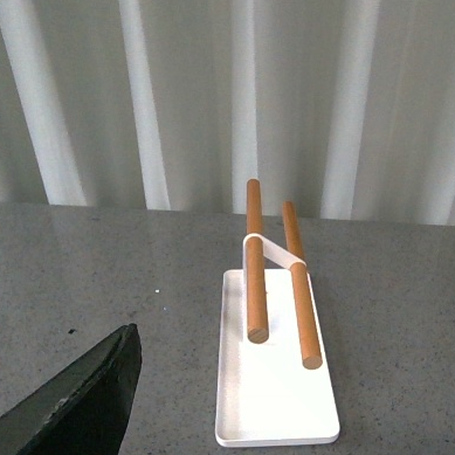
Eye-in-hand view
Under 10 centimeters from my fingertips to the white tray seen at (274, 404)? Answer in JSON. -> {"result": false}
